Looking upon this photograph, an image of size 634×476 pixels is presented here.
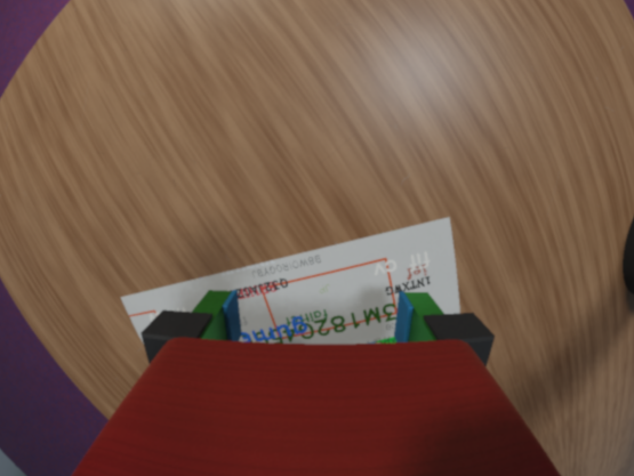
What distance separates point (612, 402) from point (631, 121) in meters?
0.29

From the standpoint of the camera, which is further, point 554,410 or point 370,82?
point 554,410

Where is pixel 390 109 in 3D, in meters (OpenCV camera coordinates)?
(0.036, -0.065, 0.147)

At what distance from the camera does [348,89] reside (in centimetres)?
14.5

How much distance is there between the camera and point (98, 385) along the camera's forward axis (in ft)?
0.68

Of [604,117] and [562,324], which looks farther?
[562,324]

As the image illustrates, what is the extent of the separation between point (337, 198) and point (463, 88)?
3.56 inches

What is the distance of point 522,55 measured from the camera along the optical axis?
13.3cm

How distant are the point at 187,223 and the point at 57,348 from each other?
0.627ft

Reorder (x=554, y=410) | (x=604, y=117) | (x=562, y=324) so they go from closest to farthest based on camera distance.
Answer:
(x=604, y=117)
(x=562, y=324)
(x=554, y=410)

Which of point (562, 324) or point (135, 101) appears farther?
point (562, 324)

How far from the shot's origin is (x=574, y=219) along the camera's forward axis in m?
0.16

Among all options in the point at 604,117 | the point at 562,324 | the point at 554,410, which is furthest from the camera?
the point at 554,410

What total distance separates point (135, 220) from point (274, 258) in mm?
88

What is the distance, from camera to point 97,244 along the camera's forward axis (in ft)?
0.56

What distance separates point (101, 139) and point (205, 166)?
75mm

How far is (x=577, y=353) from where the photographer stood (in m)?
0.18

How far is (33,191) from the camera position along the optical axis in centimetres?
16.3

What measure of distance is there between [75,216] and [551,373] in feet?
1.22

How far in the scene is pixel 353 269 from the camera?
0.17 metres

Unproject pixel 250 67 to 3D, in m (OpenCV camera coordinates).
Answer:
(-0.034, -0.087, 0.143)

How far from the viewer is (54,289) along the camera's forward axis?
183mm

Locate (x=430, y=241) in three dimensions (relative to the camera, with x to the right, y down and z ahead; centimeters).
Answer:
(6.1, 0.2, 16.3)
